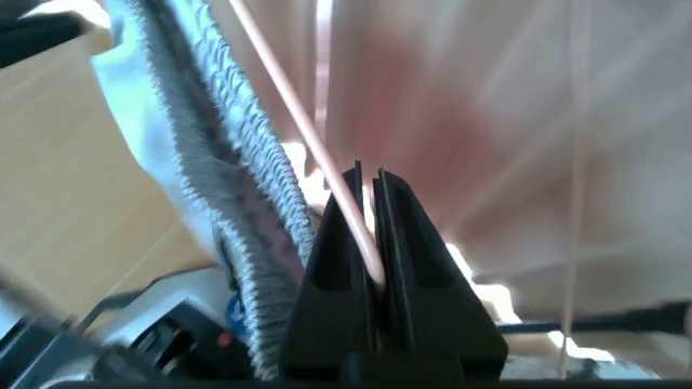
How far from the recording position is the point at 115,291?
3.534 feet

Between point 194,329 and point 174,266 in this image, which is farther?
point 174,266

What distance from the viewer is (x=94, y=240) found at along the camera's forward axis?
1.12 metres

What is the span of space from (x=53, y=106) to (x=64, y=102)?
0.04 meters

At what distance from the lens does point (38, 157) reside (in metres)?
1.18

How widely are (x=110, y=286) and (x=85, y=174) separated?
39.8 cm

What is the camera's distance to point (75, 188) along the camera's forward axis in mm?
1160

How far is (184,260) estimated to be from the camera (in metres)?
1.12

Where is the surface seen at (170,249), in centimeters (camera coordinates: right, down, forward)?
(-56.8, 17.5, 112.9)

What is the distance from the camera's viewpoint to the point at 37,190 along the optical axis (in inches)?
45.22

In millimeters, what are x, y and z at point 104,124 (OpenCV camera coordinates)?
(-852, -249, 1224)

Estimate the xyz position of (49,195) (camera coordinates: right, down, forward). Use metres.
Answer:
(-0.985, 0.000, 1.148)

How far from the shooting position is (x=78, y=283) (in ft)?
3.53

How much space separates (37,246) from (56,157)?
307 millimetres

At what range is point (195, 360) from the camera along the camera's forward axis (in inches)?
30.35

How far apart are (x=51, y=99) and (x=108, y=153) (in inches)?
12.10

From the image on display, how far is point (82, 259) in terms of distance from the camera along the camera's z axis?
1.10 meters

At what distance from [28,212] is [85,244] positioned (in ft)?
0.74

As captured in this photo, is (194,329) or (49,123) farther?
(49,123)

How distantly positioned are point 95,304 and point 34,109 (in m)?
0.74
